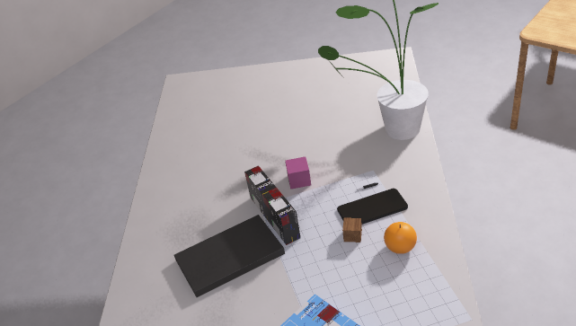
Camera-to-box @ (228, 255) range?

1.41 m

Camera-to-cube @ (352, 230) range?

1.40 m

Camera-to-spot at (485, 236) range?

2.40 m

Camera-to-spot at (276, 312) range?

1.31 m

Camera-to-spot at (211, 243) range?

1.44 m

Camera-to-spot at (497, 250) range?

2.34 m

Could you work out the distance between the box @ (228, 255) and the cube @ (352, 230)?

0.28 m

